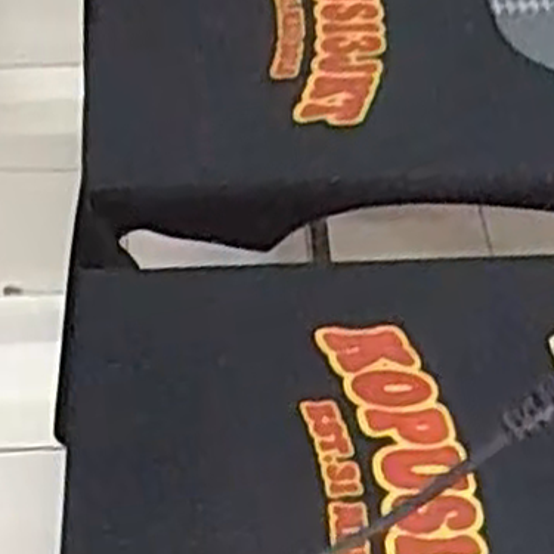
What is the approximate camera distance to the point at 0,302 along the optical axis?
1.99 m

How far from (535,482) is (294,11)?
0.49 m

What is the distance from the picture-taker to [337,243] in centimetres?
88.8

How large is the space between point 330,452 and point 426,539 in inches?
3.03

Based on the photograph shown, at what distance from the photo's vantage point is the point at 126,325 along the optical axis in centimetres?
78.6

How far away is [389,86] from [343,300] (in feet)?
0.74

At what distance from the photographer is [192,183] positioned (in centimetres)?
87.2

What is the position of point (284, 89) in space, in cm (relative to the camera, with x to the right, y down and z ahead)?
(0.5, -14.7, 92.4)

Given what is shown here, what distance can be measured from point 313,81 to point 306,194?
0.10 metres

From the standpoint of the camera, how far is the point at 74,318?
2.604 feet

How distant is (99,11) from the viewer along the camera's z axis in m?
1.09

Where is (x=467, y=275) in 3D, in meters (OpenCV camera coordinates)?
(0.128, 0.000, 0.791)

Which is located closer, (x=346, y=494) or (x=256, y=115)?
(x=346, y=494)

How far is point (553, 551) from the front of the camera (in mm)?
648

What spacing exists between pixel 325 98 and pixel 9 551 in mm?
1183

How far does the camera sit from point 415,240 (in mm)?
884

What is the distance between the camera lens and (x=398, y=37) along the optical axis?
3.205ft

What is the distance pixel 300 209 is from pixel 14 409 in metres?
1.11

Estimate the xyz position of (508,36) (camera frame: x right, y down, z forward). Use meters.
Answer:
(0.191, -0.198, 0.993)
